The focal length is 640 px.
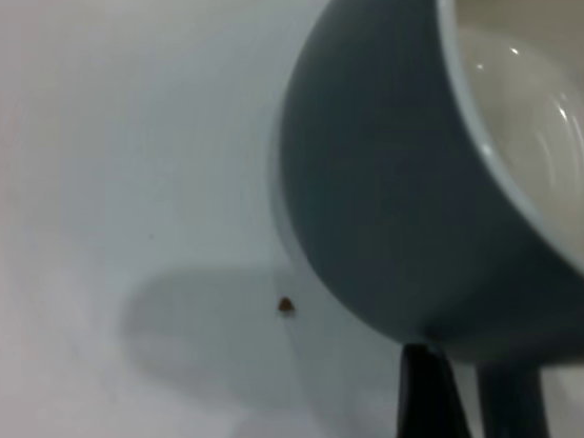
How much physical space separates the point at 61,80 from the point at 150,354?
0.236ft

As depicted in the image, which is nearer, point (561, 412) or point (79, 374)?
point (79, 374)

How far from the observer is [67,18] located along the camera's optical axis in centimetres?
16.5

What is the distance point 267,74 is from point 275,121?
13 millimetres

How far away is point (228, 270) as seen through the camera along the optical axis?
164 mm

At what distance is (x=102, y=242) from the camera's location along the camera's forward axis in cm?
15.9

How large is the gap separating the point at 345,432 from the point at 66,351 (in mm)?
72

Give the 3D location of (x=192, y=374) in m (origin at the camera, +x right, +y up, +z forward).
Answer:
(-0.025, -0.038, 0.159)

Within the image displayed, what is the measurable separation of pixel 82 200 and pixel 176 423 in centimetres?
5.9

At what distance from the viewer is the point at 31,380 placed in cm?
15.2

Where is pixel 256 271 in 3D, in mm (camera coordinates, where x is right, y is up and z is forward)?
(-9, -13, 165)

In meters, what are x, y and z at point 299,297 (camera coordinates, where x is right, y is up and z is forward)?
(0.002, -0.020, 0.166)

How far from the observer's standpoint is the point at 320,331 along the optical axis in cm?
16.6

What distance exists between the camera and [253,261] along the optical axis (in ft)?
0.54

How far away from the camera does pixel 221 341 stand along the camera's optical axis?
161mm

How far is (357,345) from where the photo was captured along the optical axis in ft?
0.55

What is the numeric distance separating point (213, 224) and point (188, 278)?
0.01 meters

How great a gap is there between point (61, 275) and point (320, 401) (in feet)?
0.23

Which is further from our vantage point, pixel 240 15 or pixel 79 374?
pixel 240 15

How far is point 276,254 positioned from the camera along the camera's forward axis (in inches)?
6.56
